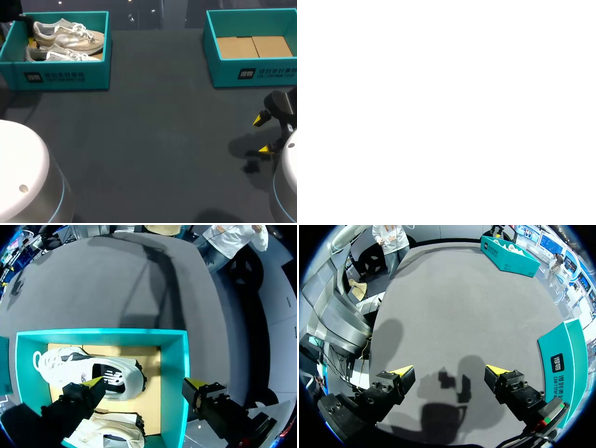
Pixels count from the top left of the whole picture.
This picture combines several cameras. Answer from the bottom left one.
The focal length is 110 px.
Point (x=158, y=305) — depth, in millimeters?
315 mm.
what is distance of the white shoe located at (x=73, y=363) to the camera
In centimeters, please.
16.2 cm.
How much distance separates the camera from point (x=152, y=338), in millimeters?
177 mm.
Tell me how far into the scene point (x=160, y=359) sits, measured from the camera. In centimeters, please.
27.5 cm.
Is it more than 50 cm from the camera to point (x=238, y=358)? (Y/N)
Y.
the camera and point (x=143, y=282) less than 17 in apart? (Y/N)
Y.
